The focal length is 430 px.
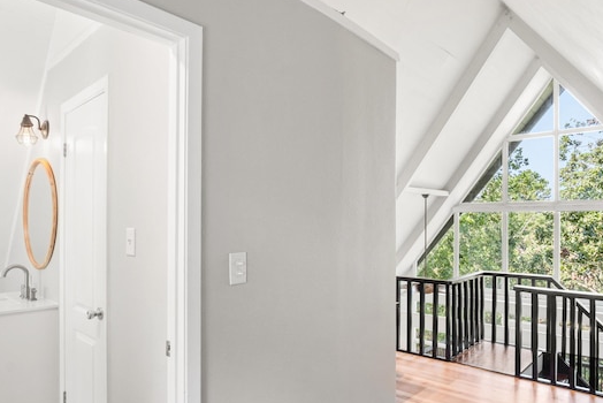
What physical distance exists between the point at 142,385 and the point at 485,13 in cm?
442

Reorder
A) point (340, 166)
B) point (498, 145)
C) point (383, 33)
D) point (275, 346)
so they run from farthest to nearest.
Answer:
point (498, 145) > point (383, 33) > point (340, 166) > point (275, 346)

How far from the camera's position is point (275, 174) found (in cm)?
188

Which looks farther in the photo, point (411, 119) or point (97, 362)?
point (411, 119)

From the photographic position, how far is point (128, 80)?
6.76ft

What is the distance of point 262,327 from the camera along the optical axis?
1.79 m

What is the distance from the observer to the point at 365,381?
237 centimetres

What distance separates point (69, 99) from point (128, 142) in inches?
34.6

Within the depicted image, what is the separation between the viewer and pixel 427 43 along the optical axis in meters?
3.94

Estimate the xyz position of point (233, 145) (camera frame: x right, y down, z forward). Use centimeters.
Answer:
(-27, -22, 170)

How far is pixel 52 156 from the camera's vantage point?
291cm

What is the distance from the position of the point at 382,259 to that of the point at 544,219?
4.79m

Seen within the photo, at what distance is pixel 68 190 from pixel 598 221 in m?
6.33

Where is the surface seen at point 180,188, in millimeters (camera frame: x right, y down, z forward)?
(-427, -46, 1540)

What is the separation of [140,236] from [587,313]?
3710 millimetres

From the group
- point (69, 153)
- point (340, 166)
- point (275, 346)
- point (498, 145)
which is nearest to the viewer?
point (275, 346)

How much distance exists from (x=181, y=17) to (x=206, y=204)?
2.14 ft

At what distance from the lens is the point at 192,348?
1.52 m

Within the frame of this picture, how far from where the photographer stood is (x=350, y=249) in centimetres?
230

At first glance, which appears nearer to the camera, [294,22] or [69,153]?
[294,22]

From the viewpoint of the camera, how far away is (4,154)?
10.2 feet

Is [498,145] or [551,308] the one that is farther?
[498,145]

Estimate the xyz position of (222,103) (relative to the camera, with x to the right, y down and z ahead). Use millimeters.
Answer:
(-298, -373, 1660)
